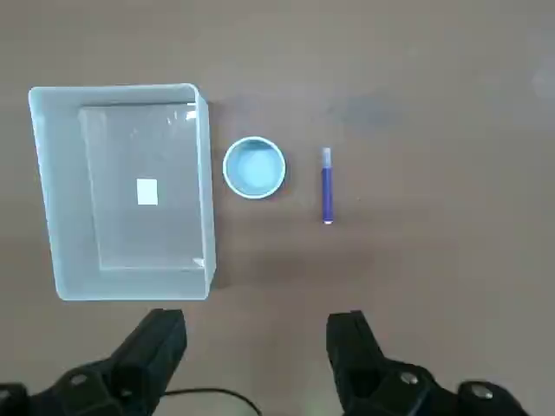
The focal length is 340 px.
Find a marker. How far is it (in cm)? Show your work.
Position in the image: (327, 191)
Endpoints: (327, 147), (327, 224)
Size in the image = 224 - 147 = 77 px
Physical size: about 13.1 cm
Depth = focal length * physical size / size in the image = 340 * 13.1 / 77 = 57.8 cm
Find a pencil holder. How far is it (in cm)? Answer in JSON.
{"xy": [255, 168], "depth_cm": 58.0}
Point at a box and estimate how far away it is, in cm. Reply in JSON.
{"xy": [47, 191], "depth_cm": 49.4}
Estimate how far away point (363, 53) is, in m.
0.545
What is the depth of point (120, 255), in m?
0.612
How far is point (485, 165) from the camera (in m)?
0.574
